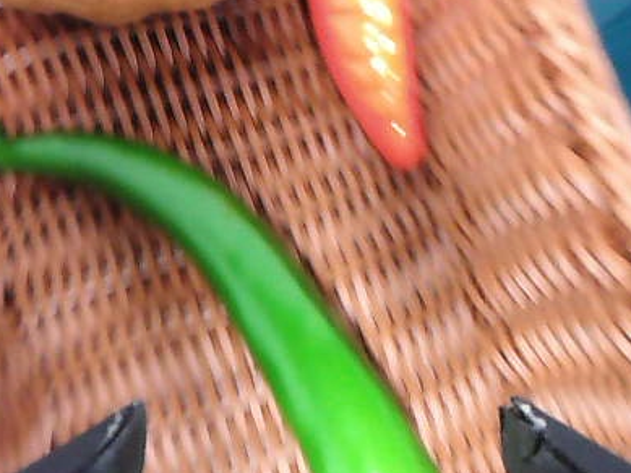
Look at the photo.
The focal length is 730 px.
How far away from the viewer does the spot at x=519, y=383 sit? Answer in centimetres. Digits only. 21.3
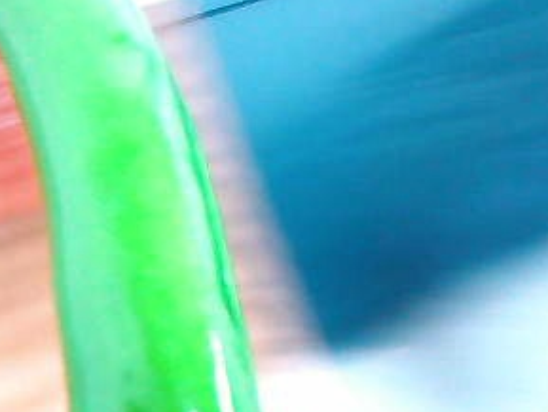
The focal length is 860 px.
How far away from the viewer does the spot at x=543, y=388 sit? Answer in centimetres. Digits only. 38.0
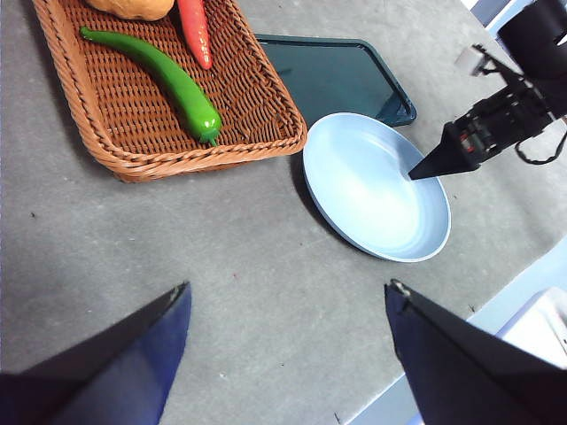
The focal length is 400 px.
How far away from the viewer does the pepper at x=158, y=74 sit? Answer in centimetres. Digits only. 37.8
